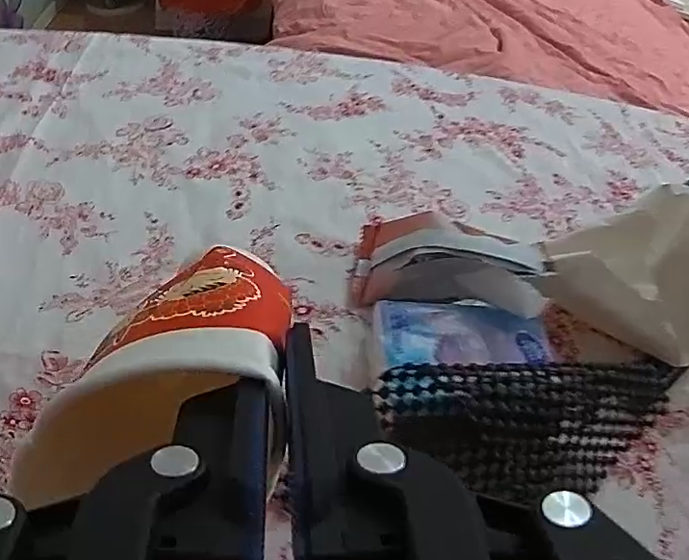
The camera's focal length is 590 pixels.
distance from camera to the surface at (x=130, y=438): 97 millimeters
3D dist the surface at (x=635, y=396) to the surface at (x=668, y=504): 51 millimeters
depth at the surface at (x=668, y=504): 212 millimeters
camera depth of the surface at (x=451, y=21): 1242 millimeters
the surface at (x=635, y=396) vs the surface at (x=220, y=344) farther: the surface at (x=635, y=396)
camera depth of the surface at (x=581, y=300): 247 millimeters
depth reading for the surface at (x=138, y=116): 326 millimeters
